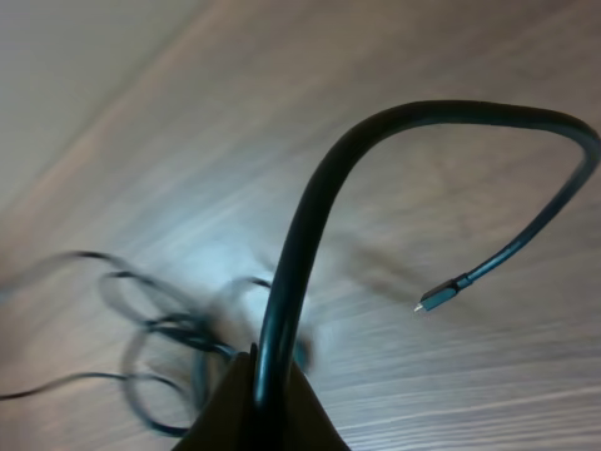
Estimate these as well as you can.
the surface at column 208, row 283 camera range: 490 mm
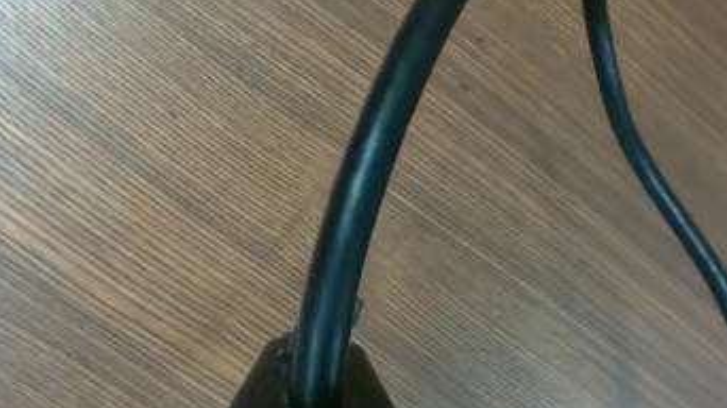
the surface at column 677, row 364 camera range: 321 mm
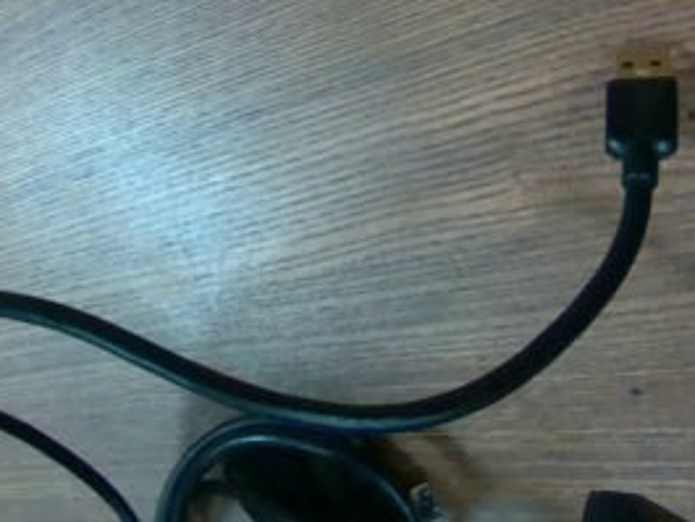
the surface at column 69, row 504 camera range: 326 mm
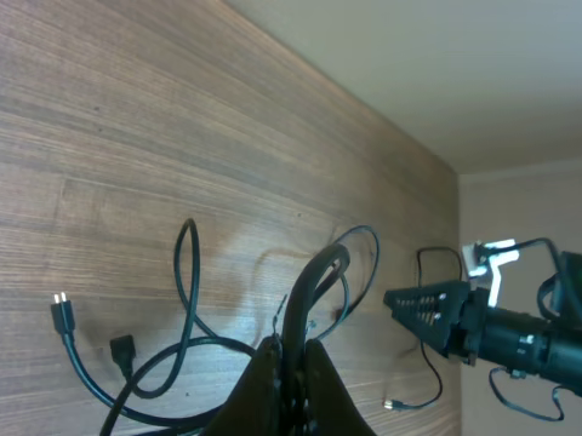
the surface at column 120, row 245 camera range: 387 mm
